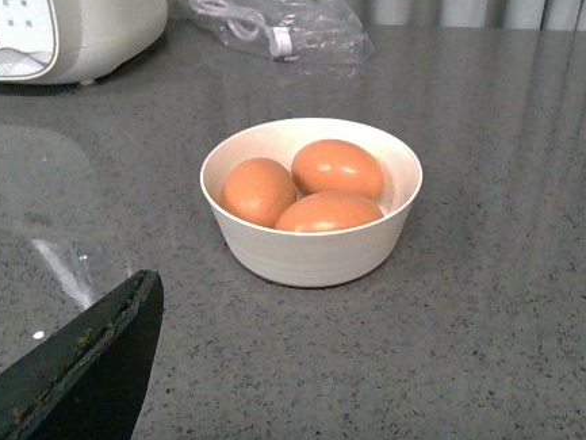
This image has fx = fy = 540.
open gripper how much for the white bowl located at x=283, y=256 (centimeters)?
about 10.9 cm
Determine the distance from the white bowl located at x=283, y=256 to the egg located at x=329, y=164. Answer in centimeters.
about 7.3 cm
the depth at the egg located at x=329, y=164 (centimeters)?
about 31.0 cm
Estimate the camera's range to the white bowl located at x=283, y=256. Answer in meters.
about 0.256 m
